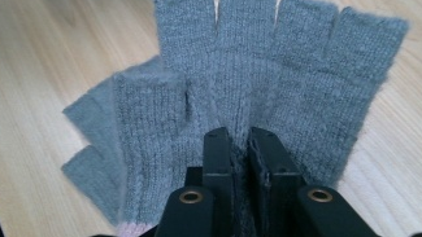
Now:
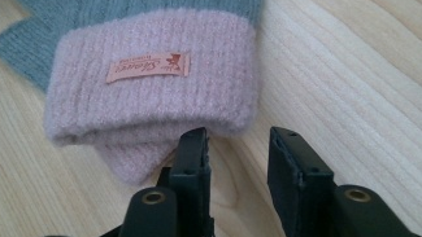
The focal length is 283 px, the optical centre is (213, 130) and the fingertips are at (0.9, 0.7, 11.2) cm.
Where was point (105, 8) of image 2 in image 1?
[144, 148]
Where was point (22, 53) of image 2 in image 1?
[84, 177]
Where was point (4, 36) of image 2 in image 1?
[72, 163]
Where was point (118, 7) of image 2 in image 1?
[155, 145]
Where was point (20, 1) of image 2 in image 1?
[82, 134]
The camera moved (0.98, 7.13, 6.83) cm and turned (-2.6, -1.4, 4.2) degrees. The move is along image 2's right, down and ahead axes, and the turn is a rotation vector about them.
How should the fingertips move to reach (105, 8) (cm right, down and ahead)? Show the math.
Match in image 1: (144, 148)
Lens distortion: small
With the camera's turn undone = (144, 148) rotated by (2.6, 1.4, -4.2) degrees = (152, 140)
Shift in y = 140 - 8 = 132 px
Pixels from centre = 140 - 130 = 10 px
Depth = (focal length * move down - pixels from centre * move ahead) / shift = (283 * 7.13 - 10 * 6.83) / 132 = (2017.79 - 68.3) / 132 = 1949.49 / 132 = 14.8 cm
Right of the camera = (x - centre x) * depth / focal length = (105 - 213) * 14.8 / 283 = -5.6 cm
Down from the camera = (y - centre y) * depth / focal length = (8 - 130) * 14.8 / 283 = -6.4 cm
From the fingertips = (right, down, depth) - fingertips = (-5.6, -6.4, 14.8) - (0.9, 0.7, 11.2) = (-6.5, -7.1, 3.6) cm
Between the fingers? no
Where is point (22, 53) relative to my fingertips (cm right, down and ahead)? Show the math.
Match in image 1: (84, 177)
Lens distortion: small
With the camera's turn undone = (84, 177) rotated by (2.6, 1.4, -4.2) degrees = (96, 172)
Shift in y = 172 - 53 = 119 px
Pixels from centre = 172 - 130 = 42 px
Depth = (focal length * move down - pixels from centre * move ahead) / shift = (283 * 7.13 - 42 * 6.83) / 119 = (2017.79 - 286.86) / 119 = 1730.93 / 119 = 14.5 cm
Right of the camera = (x - centre x) * depth / focal length = (22 - 213) * 14.5 / 283 = -9.8 cm
Down from the camera = (y - centre y) * depth / focal length = (53 - 130) * 14.5 / 283 = -3.9 cm
From the fingertips = (right, down, depth) - fingertips = (-9.8, -3.9, 14.5) - (0.9, 0.7, 11.2) = (-10.7, -4.6, 3.3) cm
Between the fingers? no
